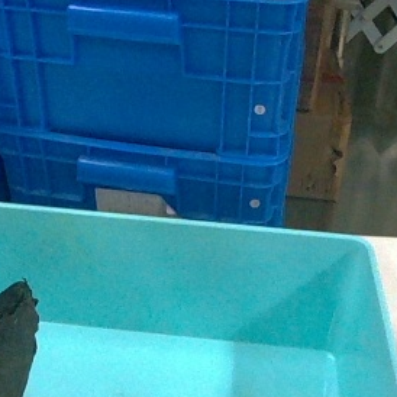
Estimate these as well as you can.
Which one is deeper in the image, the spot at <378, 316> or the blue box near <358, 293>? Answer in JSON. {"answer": "blue box near <358, 293>"}
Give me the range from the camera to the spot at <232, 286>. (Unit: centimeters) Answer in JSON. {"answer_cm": 40.9}
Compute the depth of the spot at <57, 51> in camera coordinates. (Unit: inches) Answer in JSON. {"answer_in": 22.1}
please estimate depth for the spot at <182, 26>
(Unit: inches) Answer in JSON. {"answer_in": 20.5}
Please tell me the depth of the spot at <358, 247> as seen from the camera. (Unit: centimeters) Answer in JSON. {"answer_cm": 37.8}
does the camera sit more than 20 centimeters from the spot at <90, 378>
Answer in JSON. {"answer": true}
